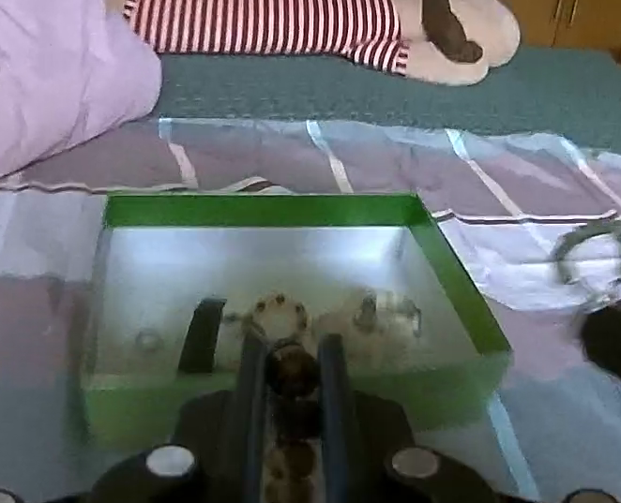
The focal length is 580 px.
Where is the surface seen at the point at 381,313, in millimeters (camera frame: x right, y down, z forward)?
(55, 48, 443)

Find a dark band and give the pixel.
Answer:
[198, 349]

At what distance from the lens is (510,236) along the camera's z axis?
612 millimetres

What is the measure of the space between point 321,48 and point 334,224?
61.4 centimetres

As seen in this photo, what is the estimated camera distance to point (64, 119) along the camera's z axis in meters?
0.59

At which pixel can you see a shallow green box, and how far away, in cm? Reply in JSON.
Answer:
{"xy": [428, 396], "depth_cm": 36.3}

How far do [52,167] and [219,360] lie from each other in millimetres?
342

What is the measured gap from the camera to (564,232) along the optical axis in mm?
637

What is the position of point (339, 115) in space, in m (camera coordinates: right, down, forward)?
(0.043, -0.200, 0.832)

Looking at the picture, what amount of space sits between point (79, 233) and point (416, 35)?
0.76 meters

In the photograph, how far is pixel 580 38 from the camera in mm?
1465

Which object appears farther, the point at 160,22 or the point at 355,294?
the point at 160,22

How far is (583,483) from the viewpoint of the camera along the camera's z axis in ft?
1.18

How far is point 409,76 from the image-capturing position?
1.01m

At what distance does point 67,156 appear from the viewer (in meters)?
0.63

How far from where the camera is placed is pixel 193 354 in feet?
1.22

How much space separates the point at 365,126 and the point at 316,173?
13.7 cm

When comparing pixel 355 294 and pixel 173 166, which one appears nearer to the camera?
pixel 355 294

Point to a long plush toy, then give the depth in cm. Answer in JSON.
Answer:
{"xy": [287, 17], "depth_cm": 98.5}

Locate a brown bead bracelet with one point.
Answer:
(292, 492)

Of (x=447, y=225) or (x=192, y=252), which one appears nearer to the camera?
(x=192, y=252)
